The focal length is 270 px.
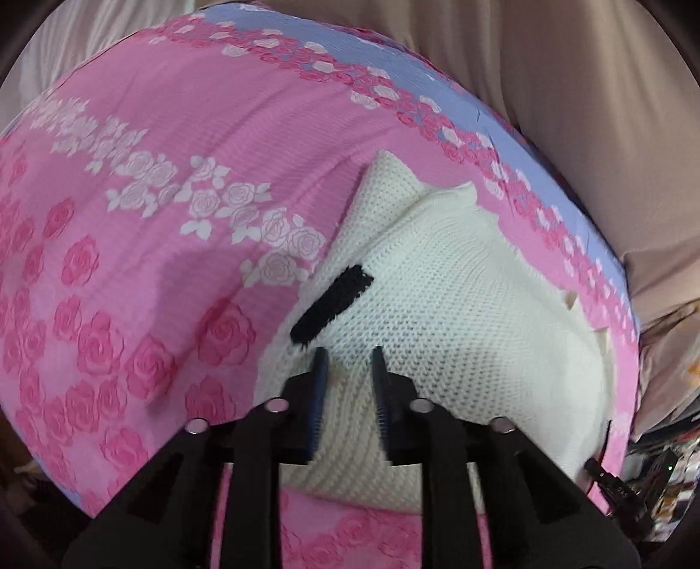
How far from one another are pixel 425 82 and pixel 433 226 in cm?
36.5

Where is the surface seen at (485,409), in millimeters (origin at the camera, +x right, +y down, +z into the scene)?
(86, 78, 140)

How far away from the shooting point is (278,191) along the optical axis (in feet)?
0.610

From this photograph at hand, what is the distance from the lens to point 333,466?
11.1 cm

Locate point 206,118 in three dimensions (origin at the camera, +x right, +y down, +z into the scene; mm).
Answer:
(-130, -153, 184)

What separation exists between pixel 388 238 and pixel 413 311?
48 mm

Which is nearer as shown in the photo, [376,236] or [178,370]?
[178,370]

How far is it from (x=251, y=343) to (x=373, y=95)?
0.322 metres

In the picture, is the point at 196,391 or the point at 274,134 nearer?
the point at 196,391

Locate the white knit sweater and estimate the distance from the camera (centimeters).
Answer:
[446,324], 15.7 centimeters

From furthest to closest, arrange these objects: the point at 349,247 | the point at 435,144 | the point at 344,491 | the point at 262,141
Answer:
the point at 435,144 → the point at 262,141 → the point at 349,247 → the point at 344,491

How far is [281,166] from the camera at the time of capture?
7.64 inches

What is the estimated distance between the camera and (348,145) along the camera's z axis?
229 mm

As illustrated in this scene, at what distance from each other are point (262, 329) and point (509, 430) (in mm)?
137

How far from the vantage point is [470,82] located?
42.8 cm

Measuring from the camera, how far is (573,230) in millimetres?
396

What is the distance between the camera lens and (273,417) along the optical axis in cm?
7.2

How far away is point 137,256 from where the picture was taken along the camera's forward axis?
0.133 meters
